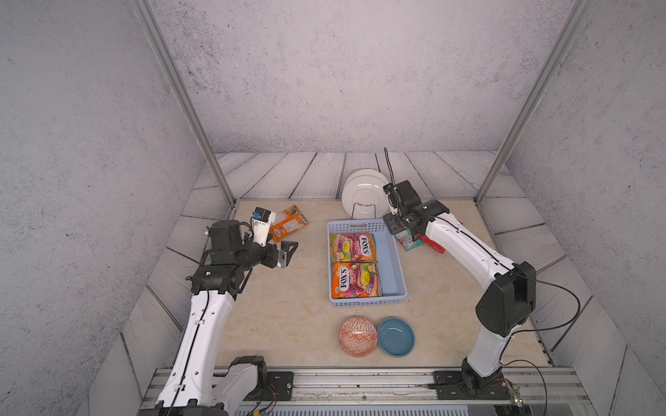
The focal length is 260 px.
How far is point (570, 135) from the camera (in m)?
0.77
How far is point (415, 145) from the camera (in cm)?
104.4
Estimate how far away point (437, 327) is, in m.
0.86
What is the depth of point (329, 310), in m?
0.90
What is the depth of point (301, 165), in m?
1.12
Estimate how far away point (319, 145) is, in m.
1.05
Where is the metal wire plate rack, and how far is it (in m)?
(356, 204), 1.043 m
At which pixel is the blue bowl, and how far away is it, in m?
(396, 336), 0.827 m
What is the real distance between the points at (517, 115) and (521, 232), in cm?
43.4
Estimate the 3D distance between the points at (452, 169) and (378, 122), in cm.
40.9
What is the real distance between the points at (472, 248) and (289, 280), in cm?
67.0
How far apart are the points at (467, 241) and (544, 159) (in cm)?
59.0
